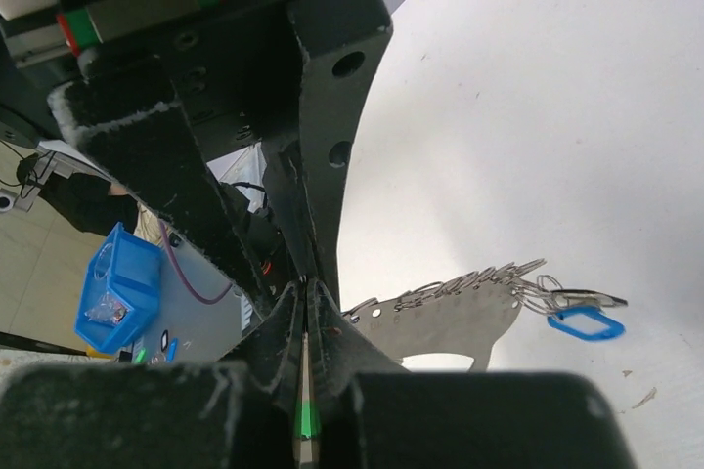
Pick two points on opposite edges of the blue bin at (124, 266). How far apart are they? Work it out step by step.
Actual span ≈ 24.6 cm
Opposite edges: (89, 343), (151, 243)
Span in pixels = sqrt((151 - 89)^2 + (343 - 243)^2) = 118 px
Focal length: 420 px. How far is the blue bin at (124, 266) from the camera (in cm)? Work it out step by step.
Depth = focal length * actual span / span in pixels = 420 * 24.6 / 118 = 87.6 cm
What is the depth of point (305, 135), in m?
0.109
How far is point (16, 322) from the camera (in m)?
2.379
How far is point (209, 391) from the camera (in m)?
0.032
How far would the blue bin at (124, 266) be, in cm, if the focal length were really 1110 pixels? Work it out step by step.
Depth = focal length * actual span / span in pixels = 1110 * 24.6 / 118 = 231.4 cm
